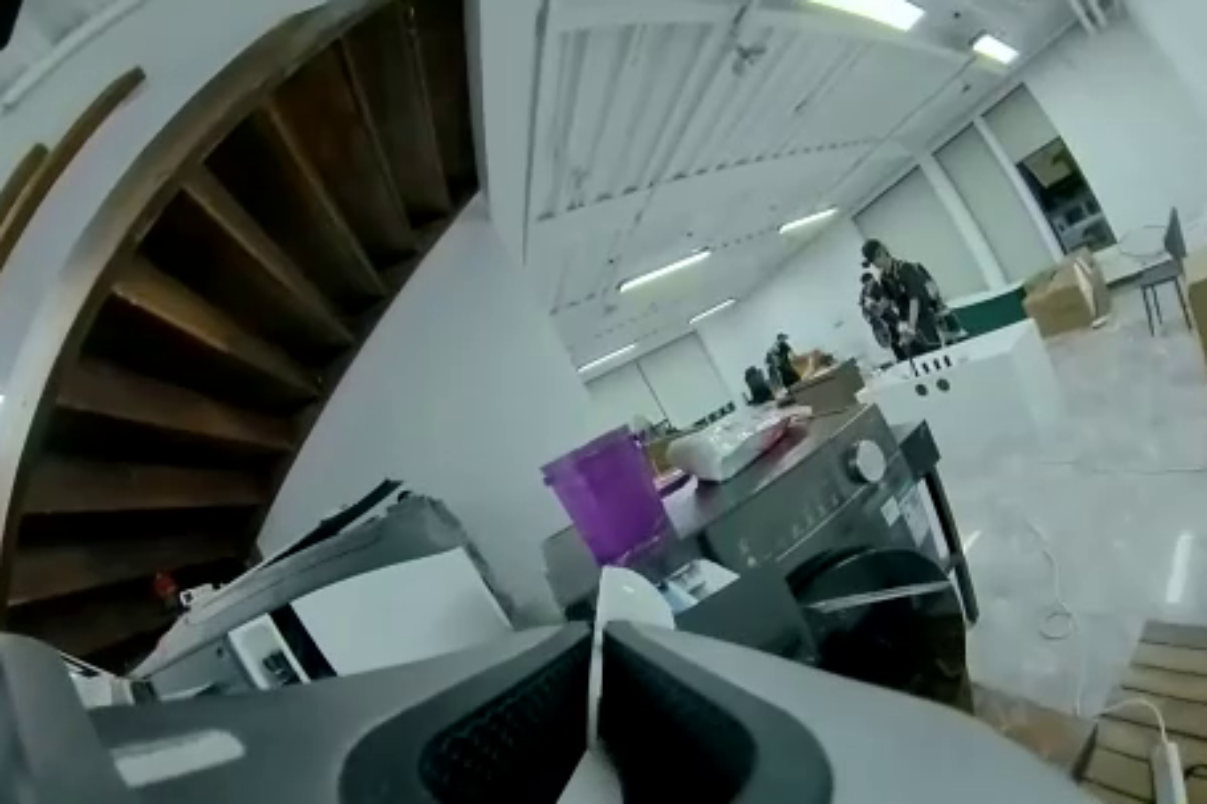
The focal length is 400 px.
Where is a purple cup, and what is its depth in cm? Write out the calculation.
Location: (606, 492)
Endpoints: (571, 521), (651, 475)
Apparent size = √((651 - 571)² + (521 - 475)²) = 92 px
Actual size ≈ 14.2 cm
Distance = focal length × actual size / apparent size = 400 × 14.2 / 92 = 61.7 cm
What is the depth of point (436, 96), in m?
1.291
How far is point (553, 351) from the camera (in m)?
2.015
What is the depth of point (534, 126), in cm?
152.9
